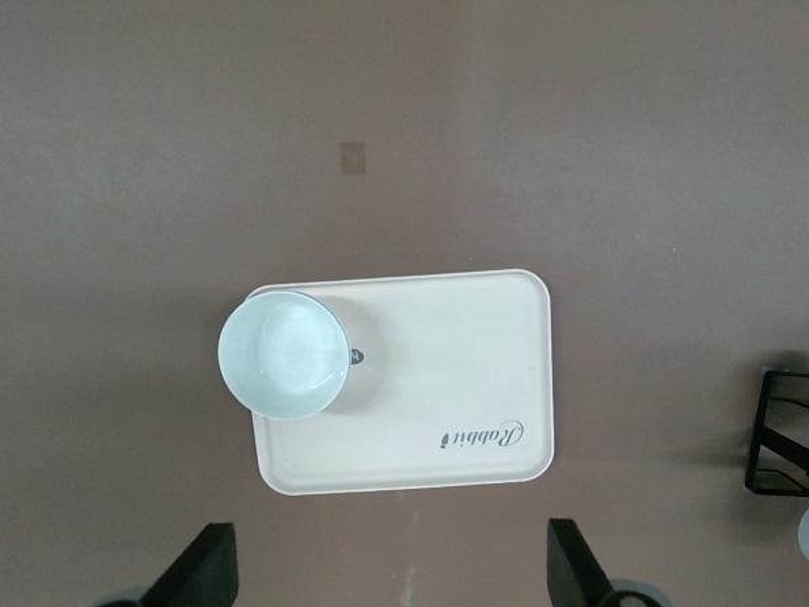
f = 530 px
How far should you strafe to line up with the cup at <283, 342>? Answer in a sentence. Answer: It's 134 mm to the left.
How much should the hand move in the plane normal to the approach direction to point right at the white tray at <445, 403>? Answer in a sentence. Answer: It's 28 mm to the right and 46 mm down.
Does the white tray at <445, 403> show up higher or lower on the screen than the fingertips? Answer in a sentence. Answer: In the shot, the white tray at <445, 403> appears higher than the fingertips.
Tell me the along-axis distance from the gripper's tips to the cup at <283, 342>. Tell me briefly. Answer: 361 mm in the pointing direction.
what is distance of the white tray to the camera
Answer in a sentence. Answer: That's 545 mm.
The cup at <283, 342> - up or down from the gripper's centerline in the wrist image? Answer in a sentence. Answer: Move up in the image.
